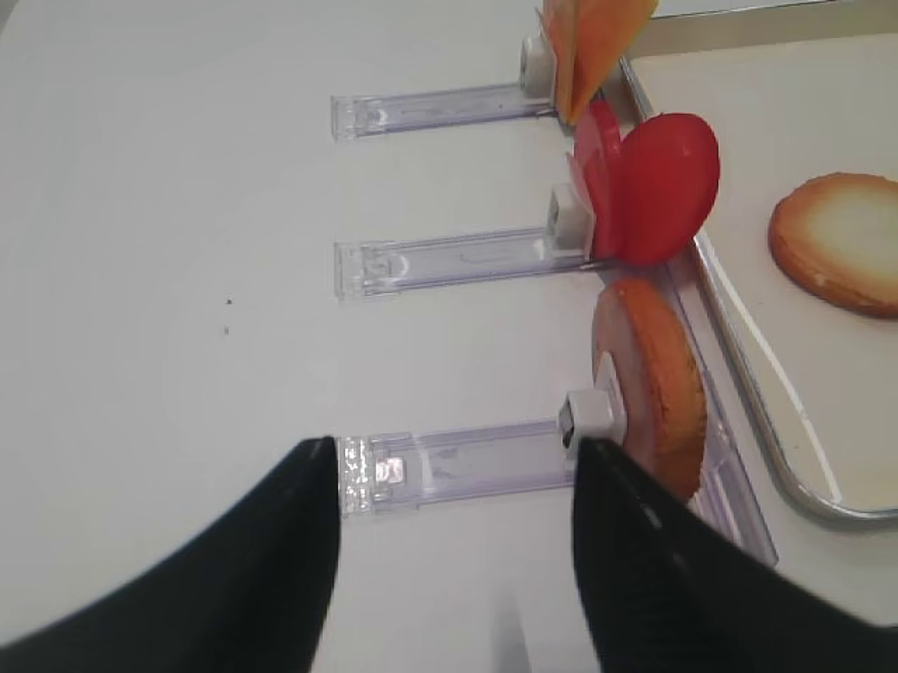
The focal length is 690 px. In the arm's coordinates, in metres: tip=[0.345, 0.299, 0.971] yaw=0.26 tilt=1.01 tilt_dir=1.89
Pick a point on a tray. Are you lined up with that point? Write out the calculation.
Tray: at (787, 80)
Going straight down, the gripper lands at: (493, 659)
Offset right in the picture ≈ 0.203 m
Offset up in the picture ≈ 0.326 m
Picture right, in the arm's axes = (cos(yaw), sin(yaw)) = (cos(0.26), sin(0.26)) = (0.966, 0.257)
Picture up, in the arm's axes = (-sin(yaw), cos(yaw)) = (-0.257, 0.966)
Move = offset right × picture right + offset up × picture up = 0.203 × (0.966, 0.257) + 0.326 × (-0.257, 0.966) = (0.112, 0.367) m
Target = tip + move = (0.345, 0.299) + (0.112, 0.367) = (0.457, 0.666) m
Distance to move = √(0.112² + 0.367²) = 0.384 m
Lined up (within 0.02 m)? 0.384 ≥ 0.02, so no
